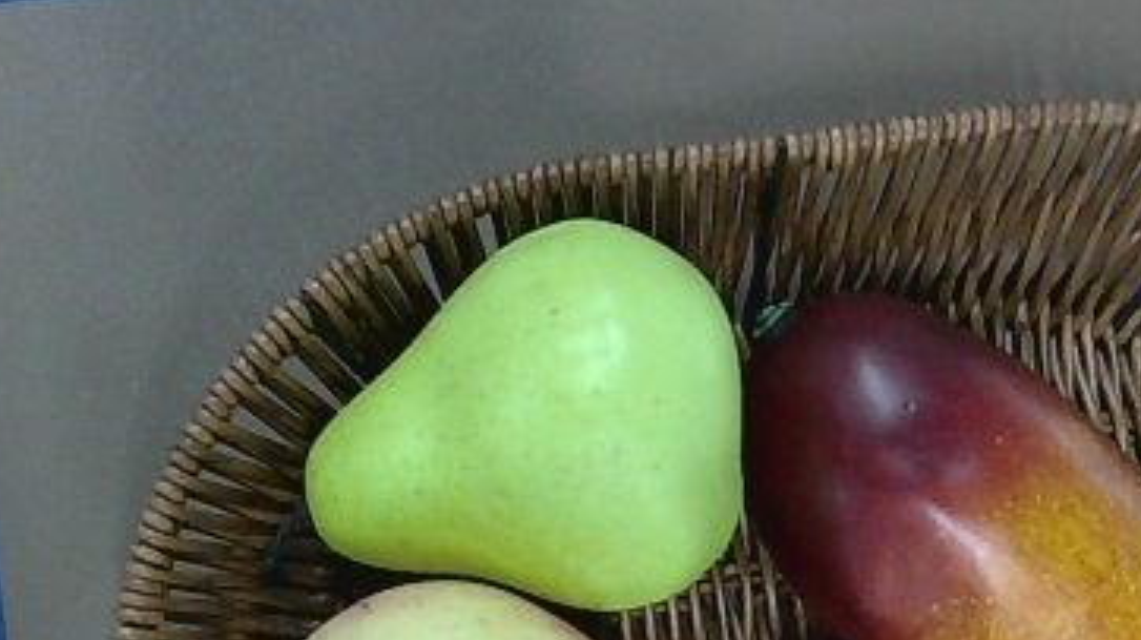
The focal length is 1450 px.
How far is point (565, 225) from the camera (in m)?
0.282
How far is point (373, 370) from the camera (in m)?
0.312
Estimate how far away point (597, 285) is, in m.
0.266
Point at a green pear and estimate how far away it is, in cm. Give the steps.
Position in the image: (550, 446)
Edges: (503, 585), (577, 217)
Size in the image = √((577 - 503)² + (585 - 217)²) = 375 px
Real size ≈ 7.2 cm
Distance = focal length · real size / size in the image = 1450 · 7.2 / 375 = 27.8 cm
